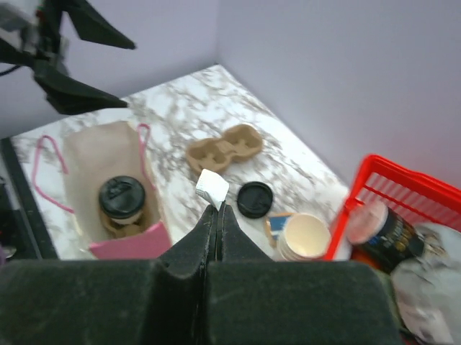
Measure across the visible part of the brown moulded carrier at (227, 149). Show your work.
True size ≈ 21.5 cm
Edges: (189, 165), (260, 136)
Size in the image = √((260 − 189)² + (165 − 136)²) = 77 px
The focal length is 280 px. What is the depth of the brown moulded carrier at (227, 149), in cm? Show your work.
Distance = focal length × true size ÷ size in the image = 280 × 21.5 ÷ 77 = 78.2 cm
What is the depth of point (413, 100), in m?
0.56
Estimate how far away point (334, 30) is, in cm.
63.0
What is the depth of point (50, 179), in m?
0.72
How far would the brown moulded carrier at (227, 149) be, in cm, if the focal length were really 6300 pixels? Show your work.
Distance = focal length × true size ÷ size in the image = 6300 × 21.5 ÷ 77 = 1759.1 cm
